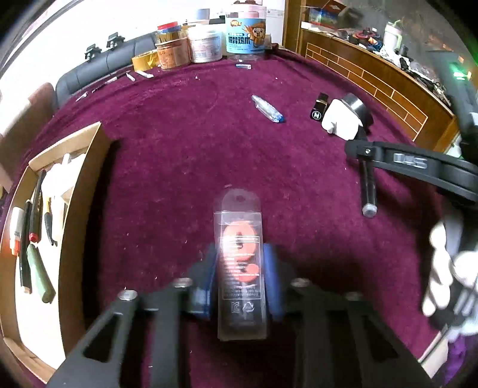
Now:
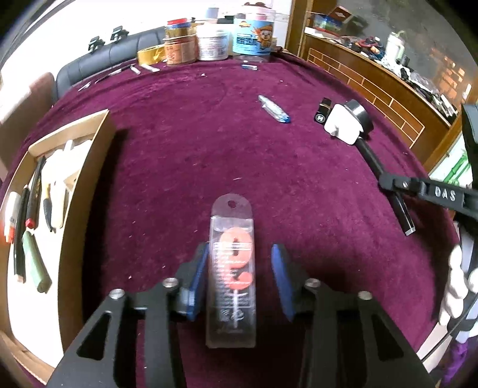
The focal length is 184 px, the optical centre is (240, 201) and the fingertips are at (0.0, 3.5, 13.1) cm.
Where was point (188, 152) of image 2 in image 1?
[179, 160]
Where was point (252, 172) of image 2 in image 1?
[244, 178]
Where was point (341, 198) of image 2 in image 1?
[338, 200]
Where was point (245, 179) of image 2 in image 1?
[236, 185]
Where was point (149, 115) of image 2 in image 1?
[142, 124]
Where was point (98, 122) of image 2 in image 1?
[91, 135]
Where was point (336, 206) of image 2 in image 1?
[332, 209]
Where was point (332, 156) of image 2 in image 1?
[328, 155]
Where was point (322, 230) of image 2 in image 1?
[317, 237]
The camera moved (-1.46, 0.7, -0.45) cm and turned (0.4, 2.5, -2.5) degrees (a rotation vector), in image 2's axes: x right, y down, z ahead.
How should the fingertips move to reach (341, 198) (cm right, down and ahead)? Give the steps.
In image 1: (338, 200)
Lens distortion: too large to triangulate
Depth by eye ~ 16.1 cm
Right of the camera ~ 9.9 cm
Down from the camera ~ -0.4 cm
Offset = (right, down, depth) - fingertips = (9.9, -0.4, 16.1) - (0.0, 3.5, 13.1) = (9.9, -3.9, 3.0) cm
Would closing now pinch that exact spot? no
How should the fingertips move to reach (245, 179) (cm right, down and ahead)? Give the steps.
In image 1: (236, 185)
Lens distortion: small
Without the rotation = (236, 185) rotated by (-0.4, -2.5, 2.5) degrees = (229, 186)
Parallax in x = 229 - 245 = -16 px
Pixels from centre = 229 - 240 = -11 px
Depth = (focal length * move right - pixels from centre * move ahead) / parallax = (184 * (-1.46) - (-11) * (-0.45)) / (-16) = (-268.64 - 4.95) / (-16) = -273.59 / (-16) = 17.1 cm
Right of the camera = (x - centre x) * depth / focal length = (245 - 240) * 17.1 / 184 = 0.5 cm
Down from the camera = (y - centre y) * depth / focal length = (179 - 201) * 17.1 / 184 = -2.0 cm
Offset = (right, down, depth) - fingertips = (0.5, -2.0, 17.1) - (0.0, 3.5, 13.1) = (0.5, -5.5, 4.0) cm
Would closing now pinch that exact spot? no
